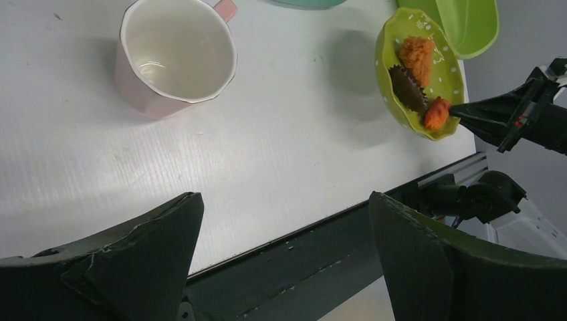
The mug at pixel column 176, row 51 is the destination. Which way should the green dotted plate at pixel column 410, row 23 be pushed: left or right?
Left
Is the mug at pixel column 176, row 51 supposed to come closer to the camera or go farther from the camera to get to the green dotted plate at pixel column 410, row 23?
Farther
